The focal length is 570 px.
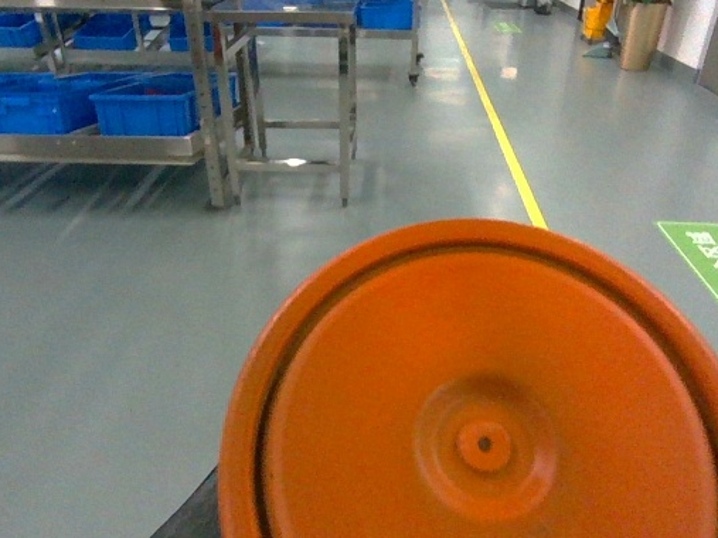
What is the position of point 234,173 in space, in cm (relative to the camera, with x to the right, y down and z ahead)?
(-52.3, -40.1, 239.6)

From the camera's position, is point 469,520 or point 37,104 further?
point 37,104

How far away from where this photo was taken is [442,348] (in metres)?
0.082

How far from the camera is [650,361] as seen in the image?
73 millimetres

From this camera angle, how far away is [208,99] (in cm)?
215.9

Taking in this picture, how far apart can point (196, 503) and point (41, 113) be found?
2.440m

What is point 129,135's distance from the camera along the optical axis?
2134 millimetres

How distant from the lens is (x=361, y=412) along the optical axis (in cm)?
8.1

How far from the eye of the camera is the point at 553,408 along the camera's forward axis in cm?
7.9

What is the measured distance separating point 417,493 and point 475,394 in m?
0.016

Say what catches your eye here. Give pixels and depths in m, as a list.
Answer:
- orange cap (493, 421): 0.081 m

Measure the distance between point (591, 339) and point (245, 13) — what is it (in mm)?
2204

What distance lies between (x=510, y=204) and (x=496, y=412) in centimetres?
251.1

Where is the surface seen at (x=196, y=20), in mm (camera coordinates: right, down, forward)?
(-570, -871, 1979)

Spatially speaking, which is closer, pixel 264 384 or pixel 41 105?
pixel 264 384

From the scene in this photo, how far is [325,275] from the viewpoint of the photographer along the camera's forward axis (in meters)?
0.080

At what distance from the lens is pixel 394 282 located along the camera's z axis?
0.080 metres
